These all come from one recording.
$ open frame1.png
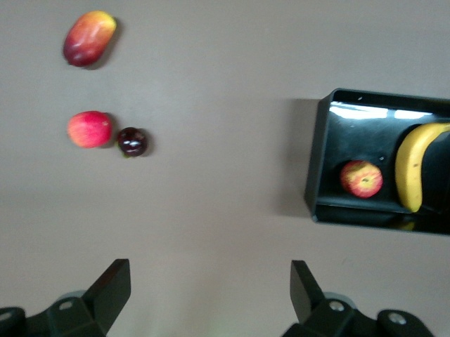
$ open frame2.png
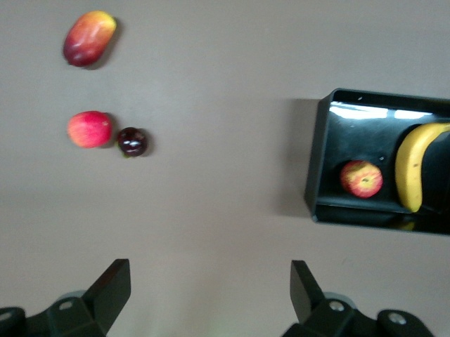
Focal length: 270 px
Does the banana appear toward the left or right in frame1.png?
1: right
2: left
1
